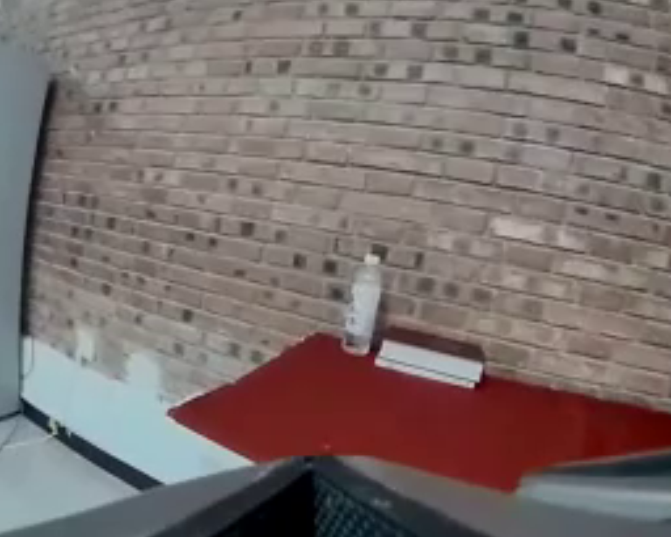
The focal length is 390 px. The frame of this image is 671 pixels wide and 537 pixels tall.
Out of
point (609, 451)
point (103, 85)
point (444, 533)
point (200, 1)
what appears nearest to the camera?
point (444, 533)

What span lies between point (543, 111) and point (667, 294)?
521mm

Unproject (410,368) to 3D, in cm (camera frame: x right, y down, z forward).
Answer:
(15.8, 20.9, 81.8)

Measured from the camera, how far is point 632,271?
82.6cm

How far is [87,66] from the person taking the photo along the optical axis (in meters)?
1.237

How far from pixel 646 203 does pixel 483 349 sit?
1.707 ft

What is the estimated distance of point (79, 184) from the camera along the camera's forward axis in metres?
1.264

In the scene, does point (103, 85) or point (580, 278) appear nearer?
point (580, 278)

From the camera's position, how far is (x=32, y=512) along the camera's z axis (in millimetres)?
920

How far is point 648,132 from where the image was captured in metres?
0.795

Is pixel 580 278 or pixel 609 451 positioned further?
pixel 580 278

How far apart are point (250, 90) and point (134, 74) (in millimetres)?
479

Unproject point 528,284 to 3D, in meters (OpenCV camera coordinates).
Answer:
(0.452, 0.037, 0.894)

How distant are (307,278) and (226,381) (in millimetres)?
406

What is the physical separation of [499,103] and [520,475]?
799 millimetres

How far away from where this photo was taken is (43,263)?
1346mm

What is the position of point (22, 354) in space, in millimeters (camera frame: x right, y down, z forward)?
(-1327, 377, 1379)

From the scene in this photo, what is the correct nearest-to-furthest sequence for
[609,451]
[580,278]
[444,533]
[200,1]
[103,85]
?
[444,533], [609,451], [580,278], [200,1], [103,85]

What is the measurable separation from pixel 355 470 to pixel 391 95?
0.992 meters

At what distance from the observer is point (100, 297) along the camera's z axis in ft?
4.123

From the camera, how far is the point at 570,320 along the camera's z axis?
872 mm

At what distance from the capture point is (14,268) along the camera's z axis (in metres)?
1.254

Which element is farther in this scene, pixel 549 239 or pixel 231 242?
pixel 231 242
